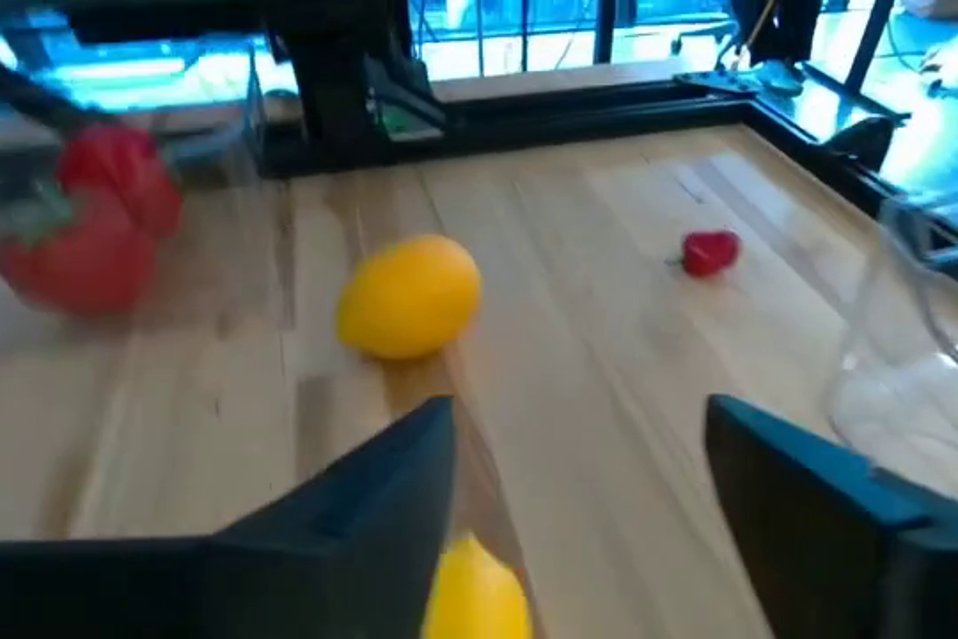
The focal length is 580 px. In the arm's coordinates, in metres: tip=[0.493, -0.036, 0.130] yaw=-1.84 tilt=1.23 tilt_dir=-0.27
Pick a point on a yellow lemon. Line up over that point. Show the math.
Yellow lemon: at (412, 291)
Where the gripper would land: below the image
Gap right in the image ≈ -0.072 m
Gap up in the image ≈ 0.156 m
Image right, in the arm's axes = (cos(yaw), sin(yaw)) = (cos(-1.84), sin(-1.84)) = (-0.266, -0.964)
Image up, in the arm's axes = (-sin(yaw), cos(yaw)) = (0.964, -0.266)
Move = gap right × image right + gap up × image up = -0.072 × (-0.266, -0.964) + 0.156 × (0.964, -0.266) = (0.170, 0.028) m
Target = tip + move = (0.493, -0.036) + (0.170, 0.028) = (0.663, -0.008) m
Distance to move = √(0.170² + 0.028²) = 0.172 m
Lined up already (within 0.02 m)? 0.172 ≥ 0.02, so no
